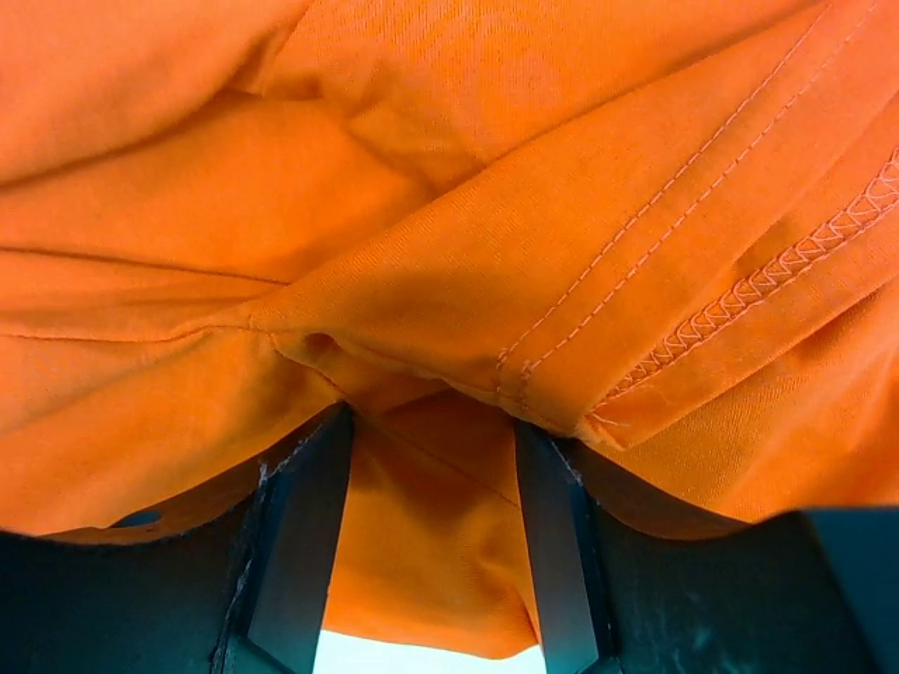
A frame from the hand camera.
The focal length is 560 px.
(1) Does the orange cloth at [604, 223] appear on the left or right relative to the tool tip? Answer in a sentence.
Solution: I'd say right.
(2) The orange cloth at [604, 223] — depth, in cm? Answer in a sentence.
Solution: The camera is 11.3 cm from the orange cloth at [604, 223].
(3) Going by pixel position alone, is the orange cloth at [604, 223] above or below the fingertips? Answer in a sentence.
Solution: The orange cloth at [604, 223] appears above the fingertips in the 2D image.
